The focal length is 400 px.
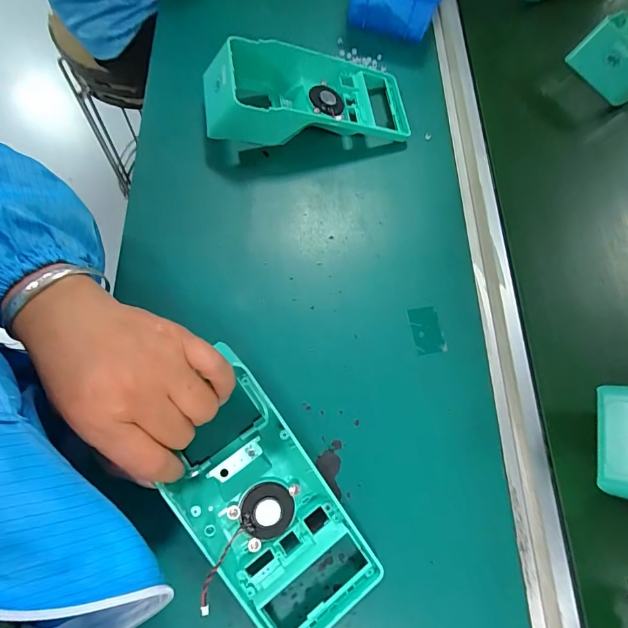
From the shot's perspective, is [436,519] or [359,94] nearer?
[436,519]

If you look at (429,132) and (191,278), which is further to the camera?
(429,132)

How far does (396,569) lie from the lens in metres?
0.27

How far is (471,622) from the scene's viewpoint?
26.2cm

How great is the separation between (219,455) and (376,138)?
312 millimetres

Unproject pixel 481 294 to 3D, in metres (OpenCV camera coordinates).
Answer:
(0.144, -0.016, 0.342)

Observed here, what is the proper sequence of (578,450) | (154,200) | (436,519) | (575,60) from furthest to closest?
1. (575,60)
2. (154,200)
3. (578,450)
4. (436,519)

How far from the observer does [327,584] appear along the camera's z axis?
0.26 meters

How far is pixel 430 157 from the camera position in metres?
0.39

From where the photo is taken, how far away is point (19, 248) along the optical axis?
237mm

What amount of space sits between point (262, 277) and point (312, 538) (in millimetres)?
194

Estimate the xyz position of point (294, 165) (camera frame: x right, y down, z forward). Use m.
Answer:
(-0.018, -0.140, 0.374)

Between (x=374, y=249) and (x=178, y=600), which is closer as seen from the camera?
(x=178, y=600)

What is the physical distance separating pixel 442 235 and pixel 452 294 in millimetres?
57

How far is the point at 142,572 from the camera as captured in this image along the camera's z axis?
7.56 inches

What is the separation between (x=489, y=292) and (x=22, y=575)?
0.35 meters

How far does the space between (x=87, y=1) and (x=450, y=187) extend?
56.8 cm

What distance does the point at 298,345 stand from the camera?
0.31 metres

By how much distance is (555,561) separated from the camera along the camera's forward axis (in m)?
0.28

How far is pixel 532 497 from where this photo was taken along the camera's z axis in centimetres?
29.5

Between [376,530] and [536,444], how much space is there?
0.474ft

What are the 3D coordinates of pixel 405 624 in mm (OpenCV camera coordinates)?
(59, 202, 259)

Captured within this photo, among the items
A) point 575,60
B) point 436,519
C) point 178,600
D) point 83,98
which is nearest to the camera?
point 178,600
